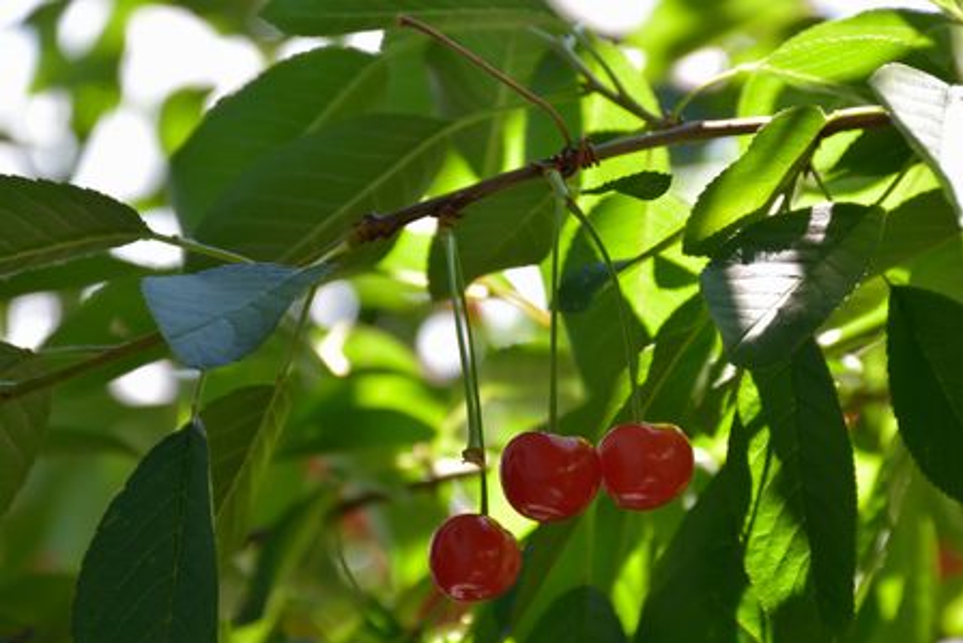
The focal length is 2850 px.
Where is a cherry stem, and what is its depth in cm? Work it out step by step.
Location: (467, 362)
Opposite edges: (443, 222), (486, 512)
Apparent size = sqrt((486 - 443)**2 + (512 - 222)**2) = 293 px
Physical size ~ 6.4 cm
Depth = focal length * physical size / apparent size = 2850 * 6.4 / 293 = 62.3 cm
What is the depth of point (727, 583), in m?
0.65
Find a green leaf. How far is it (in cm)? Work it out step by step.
Location: (805, 493)
Opposite edges: (802, 345), (832, 633)
Apparent size = sqrt((832 - 802)**2 + (633 - 345)**2) = 290 px
Physical size ~ 6.2 cm
Depth = focal length * physical size / apparent size = 2850 * 6.2 / 290 = 60.9 cm
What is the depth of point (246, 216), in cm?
70.8
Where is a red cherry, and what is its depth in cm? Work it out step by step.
Location: (549, 476)
Opposite edges: (501, 469), (598, 480)
Apparent size = sqrt((598 - 501)**2 + (480 - 469)**2) = 98 px
Physical size ~ 2.1 cm
Depth = focal length * physical size / apparent size = 2850 * 2.1 / 98 = 61.1 cm
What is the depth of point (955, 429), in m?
0.62
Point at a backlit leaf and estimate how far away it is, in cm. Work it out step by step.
Location: (224, 308)
Opposite edges: (157, 325), (327, 269)
Apparent size = sqrt((327 - 157)**2 + (325 - 269)**2) = 179 px
Physical size ~ 3.4 cm
Depth = focal length * physical size / apparent size = 2850 * 3.4 / 179 = 54.1 cm
